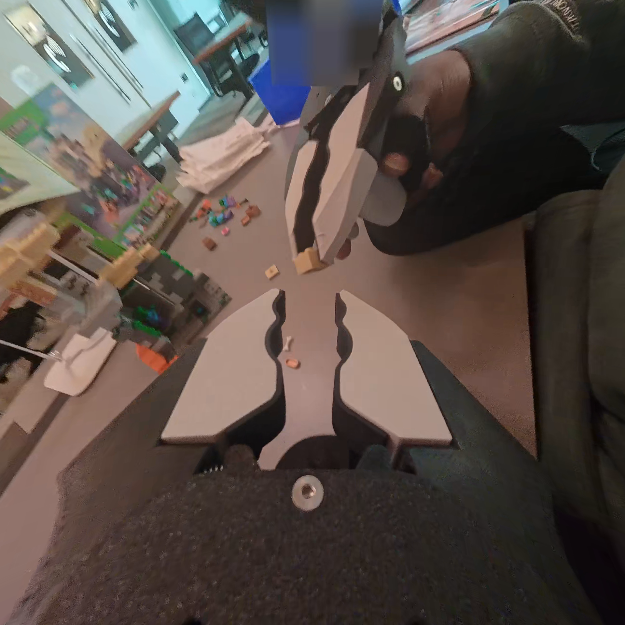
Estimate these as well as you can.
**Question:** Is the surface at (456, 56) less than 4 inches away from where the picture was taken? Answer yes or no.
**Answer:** No

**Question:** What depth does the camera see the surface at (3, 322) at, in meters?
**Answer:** 1.372 meters

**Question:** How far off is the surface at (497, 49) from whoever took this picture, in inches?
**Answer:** 6.8 inches

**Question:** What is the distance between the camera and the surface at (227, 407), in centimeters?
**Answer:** 6.9 centimeters

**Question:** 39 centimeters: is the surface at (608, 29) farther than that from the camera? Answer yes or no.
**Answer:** No

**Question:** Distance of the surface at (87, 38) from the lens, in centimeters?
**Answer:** 371.5 centimeters

